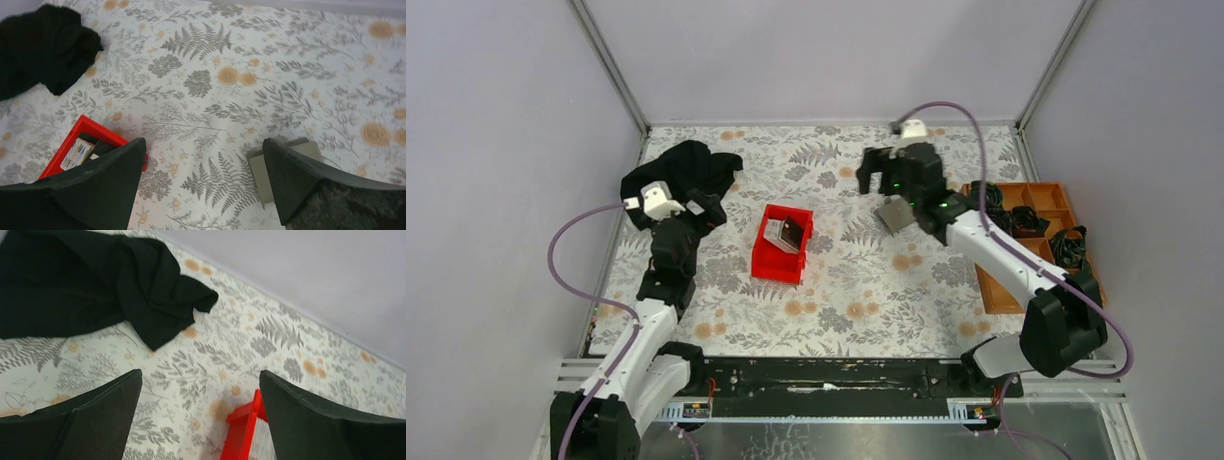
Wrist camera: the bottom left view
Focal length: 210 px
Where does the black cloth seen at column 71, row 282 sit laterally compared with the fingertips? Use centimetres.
Just about 19.1 cm left.
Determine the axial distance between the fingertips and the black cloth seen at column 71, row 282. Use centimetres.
Estimated 18.2 cm.
